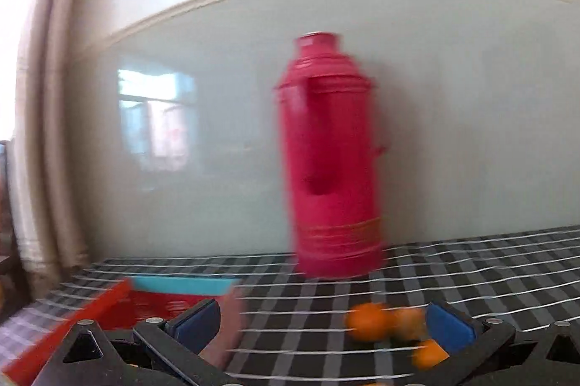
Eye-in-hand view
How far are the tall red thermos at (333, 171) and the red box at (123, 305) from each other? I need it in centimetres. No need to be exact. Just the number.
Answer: 32
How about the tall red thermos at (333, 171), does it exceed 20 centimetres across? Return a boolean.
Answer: false
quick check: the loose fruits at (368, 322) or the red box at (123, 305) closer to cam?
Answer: loose fruits
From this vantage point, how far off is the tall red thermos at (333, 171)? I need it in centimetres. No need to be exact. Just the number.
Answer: 41
